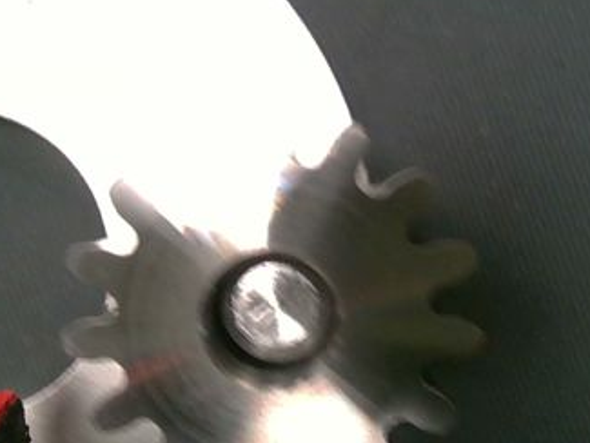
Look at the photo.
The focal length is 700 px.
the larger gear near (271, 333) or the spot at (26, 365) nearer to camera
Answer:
The larger gear near (271, 333) is nearer.
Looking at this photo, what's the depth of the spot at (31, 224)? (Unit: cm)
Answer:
It's 12.1cm away.
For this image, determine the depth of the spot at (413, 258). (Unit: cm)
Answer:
Around 8.5cm.
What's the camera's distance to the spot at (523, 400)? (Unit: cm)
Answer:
Its depth is about 12.0cm.
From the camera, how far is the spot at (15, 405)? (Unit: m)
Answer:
About 0.091m.
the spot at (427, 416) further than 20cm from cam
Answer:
nope
